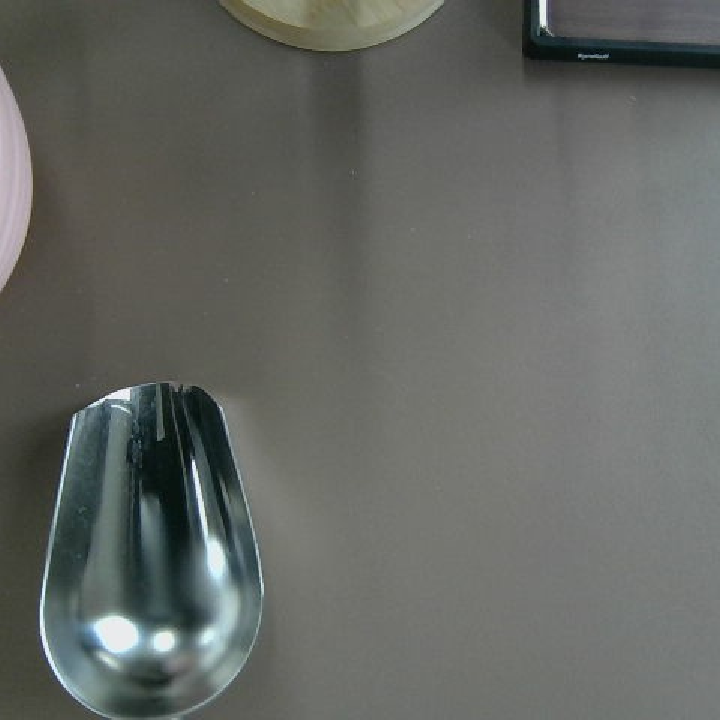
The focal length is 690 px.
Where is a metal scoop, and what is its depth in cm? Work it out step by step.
Location: (150, 611)
Endpoints: (50, 541), (259, 562)
Apparent size = √((259 − 50)² + (562 − 541)²) = 210 px
Real size ≈ 9.5 cm
Distance = focal length × real size ÷ apparent size = 690 × 9.5 ÷ 210 = 31.2 cm
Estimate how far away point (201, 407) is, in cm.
33.6
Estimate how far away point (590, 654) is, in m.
0.350
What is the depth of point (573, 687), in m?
0.349
